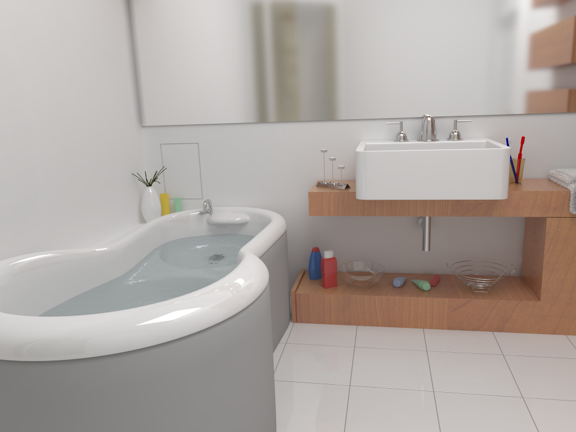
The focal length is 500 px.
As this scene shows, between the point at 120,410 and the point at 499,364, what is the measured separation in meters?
1.65

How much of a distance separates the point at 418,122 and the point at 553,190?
745 millimetres

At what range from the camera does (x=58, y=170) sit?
86.3 inches

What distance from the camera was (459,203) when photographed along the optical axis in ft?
7.74

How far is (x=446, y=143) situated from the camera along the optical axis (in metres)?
2.52

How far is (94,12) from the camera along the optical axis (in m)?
2.46

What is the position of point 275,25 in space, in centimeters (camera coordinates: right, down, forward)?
(-7, -102, 266)

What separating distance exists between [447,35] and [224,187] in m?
1.46

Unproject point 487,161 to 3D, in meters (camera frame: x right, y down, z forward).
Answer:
(0.84, -0.23, 2.11)

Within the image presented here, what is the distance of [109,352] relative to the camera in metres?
1.19

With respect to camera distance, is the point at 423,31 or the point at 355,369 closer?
the point at 355,369

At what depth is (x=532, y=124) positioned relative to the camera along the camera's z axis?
8.36 feet

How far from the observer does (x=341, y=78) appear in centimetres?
266

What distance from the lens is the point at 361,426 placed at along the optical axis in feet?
5.90

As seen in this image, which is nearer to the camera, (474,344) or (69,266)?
(69,266)

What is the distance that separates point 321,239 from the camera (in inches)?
114

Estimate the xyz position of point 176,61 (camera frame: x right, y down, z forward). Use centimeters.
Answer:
(-63, -87, 281)

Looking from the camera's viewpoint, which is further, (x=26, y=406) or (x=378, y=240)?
(x=378, y=240)

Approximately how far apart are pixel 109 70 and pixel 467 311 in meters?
2.20

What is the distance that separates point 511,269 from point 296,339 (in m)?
1.25

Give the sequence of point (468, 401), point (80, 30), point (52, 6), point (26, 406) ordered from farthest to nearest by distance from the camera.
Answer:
point (80, 30) → point (52, 6) → point (468, 401) → point (26, 406)

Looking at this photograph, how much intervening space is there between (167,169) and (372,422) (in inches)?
73.2

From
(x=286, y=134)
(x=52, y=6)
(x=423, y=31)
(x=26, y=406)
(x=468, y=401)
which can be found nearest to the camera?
(x=26, y=406)
